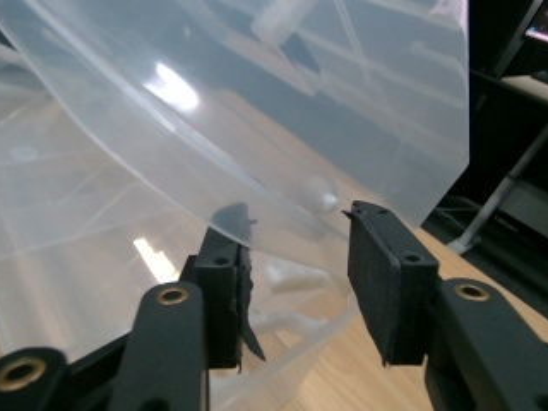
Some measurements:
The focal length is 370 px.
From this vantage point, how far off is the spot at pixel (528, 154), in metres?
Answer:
It's roughly 1.383 m from the lens.
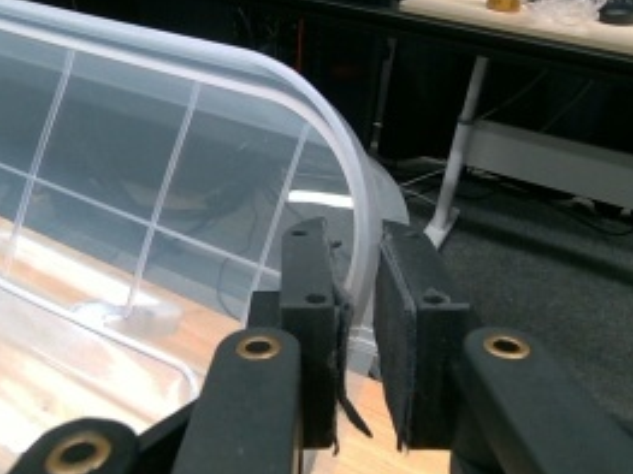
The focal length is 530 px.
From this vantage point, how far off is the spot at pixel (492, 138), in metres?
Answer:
It's roughly 1.457 m from the lens.
